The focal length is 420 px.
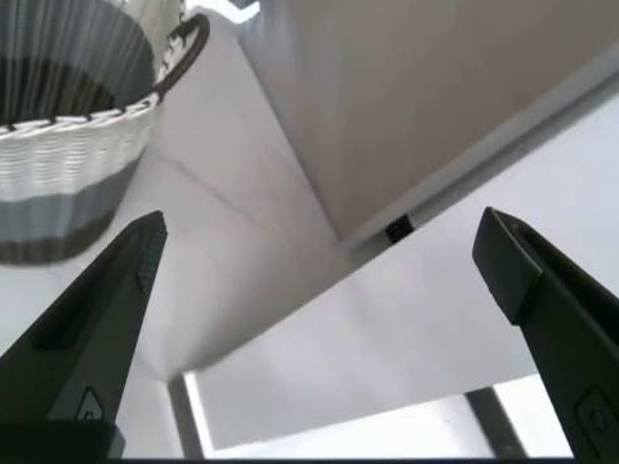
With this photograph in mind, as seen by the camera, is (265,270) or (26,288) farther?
(265,270)

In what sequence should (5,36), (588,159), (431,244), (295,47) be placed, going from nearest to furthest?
(588,159) → (431,244) → (5,36) → (295,47)

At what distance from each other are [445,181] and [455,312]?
697mm

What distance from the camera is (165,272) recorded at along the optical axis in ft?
2.763

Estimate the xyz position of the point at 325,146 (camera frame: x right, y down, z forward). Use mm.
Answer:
(43, -240, 1175)

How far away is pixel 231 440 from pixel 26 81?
714mm

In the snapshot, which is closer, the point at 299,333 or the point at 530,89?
the point at 299,333

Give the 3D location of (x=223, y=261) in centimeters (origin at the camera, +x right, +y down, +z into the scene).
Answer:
(-19.5, 6.7, 93.1)

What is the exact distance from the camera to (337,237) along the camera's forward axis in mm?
1171

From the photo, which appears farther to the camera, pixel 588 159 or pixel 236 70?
pixel 236 70

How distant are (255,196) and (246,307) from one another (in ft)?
0.978

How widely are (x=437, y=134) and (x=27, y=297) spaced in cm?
88.6

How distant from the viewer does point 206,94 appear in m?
1.108

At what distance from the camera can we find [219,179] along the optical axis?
102.0 cm

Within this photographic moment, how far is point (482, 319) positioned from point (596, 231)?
94 millimetres

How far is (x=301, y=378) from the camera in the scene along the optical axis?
474 millimetres

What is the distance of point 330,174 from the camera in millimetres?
1168

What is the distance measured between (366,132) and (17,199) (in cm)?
81.8

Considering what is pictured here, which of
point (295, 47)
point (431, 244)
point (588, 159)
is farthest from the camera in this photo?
point (295, 47)

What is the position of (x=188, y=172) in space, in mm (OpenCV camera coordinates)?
(-288, -141, 975)

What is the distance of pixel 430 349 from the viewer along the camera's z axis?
33.7 centimetres

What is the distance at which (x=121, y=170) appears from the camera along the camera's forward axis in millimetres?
562

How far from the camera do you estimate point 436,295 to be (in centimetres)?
32.5
